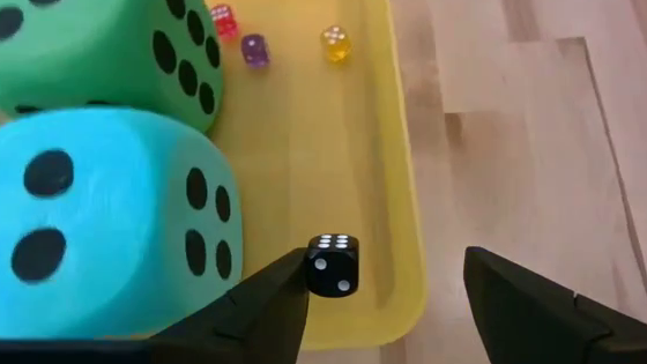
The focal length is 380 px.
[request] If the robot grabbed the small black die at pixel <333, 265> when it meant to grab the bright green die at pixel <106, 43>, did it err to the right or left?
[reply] right
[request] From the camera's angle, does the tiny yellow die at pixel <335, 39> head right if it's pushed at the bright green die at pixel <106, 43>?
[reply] no
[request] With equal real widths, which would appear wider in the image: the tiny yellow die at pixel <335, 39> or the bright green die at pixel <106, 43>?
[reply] the bright green die
